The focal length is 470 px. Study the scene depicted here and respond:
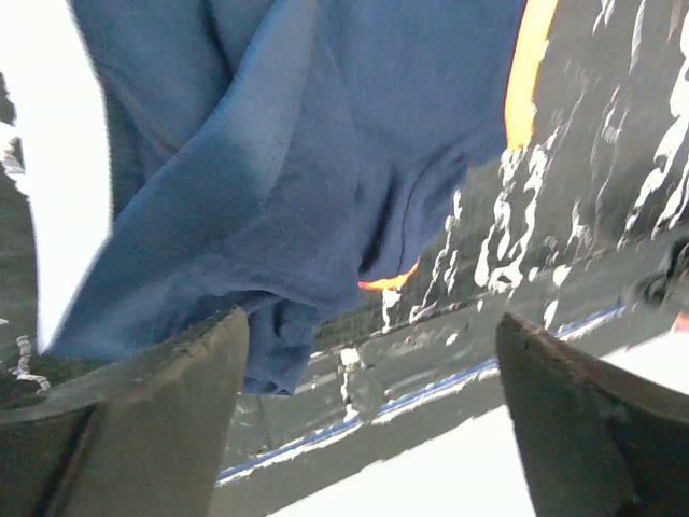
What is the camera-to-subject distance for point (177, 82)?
152 millimetres

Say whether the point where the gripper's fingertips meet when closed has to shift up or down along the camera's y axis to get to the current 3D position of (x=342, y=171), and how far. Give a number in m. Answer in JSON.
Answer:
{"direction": "up", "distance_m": 0.052}

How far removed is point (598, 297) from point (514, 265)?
116 millimetres

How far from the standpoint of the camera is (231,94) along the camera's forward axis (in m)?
0.135

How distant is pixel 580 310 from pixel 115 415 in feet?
1.174

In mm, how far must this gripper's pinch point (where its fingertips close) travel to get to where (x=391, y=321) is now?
127

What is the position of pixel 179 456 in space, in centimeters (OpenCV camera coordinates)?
(-3.5, 4.2, 10.2)

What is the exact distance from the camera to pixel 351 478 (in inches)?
13.21

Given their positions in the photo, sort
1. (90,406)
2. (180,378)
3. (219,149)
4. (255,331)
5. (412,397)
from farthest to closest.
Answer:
(412,397) → (255,331) → (219,149) → (180,378) → (90,406)

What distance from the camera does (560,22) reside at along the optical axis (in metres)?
0.219

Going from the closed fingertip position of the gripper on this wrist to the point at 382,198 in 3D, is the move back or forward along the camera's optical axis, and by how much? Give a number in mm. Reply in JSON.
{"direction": "forward", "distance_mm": 61}

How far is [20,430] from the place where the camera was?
0.058m

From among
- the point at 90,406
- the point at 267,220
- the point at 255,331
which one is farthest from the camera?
the point at 255,331

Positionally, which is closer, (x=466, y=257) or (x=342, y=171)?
(x=342, y=171)

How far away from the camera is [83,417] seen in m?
0.070

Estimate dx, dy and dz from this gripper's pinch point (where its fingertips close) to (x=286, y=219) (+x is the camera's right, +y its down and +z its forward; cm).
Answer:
(-2.9, -3.3, 2.3)

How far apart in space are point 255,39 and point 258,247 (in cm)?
7.0

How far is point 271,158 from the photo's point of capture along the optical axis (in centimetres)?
15.3

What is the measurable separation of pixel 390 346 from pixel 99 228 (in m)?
0.171

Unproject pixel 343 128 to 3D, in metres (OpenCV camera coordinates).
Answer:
(0.000, -0.048, 0.173)

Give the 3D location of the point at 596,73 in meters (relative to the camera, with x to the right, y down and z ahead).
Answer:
(0.138, -0.101, 0.244)

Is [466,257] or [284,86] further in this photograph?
[466,257]

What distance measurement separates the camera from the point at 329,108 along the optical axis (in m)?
0.168

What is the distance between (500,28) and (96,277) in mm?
189

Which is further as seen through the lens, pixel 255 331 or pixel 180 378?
pixel 255 331

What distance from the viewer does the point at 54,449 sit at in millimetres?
64

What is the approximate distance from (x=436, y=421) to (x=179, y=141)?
27.8 cm
